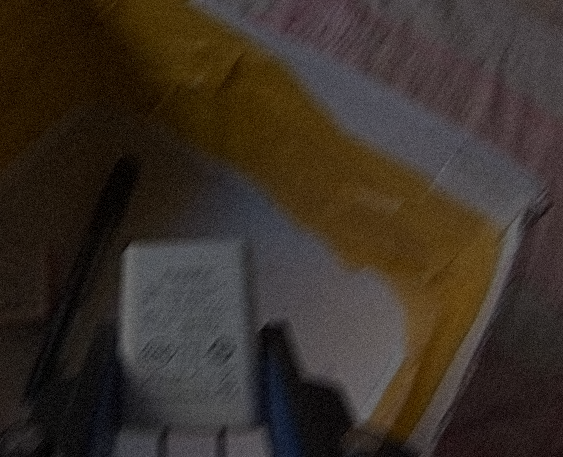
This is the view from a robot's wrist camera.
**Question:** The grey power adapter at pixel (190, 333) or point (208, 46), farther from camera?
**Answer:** point (208, 46)

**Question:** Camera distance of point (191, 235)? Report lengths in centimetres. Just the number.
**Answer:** 26.8

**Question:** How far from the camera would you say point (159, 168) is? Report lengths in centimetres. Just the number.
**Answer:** 28.2

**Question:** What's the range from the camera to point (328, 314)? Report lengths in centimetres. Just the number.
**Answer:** 25.7

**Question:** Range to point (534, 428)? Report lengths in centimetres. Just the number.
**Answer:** 24.0

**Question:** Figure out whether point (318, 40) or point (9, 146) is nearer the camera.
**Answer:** point (9, 146)

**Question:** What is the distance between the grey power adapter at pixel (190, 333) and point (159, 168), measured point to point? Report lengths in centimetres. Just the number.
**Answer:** 18.7

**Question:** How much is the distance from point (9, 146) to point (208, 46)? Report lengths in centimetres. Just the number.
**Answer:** 13.2

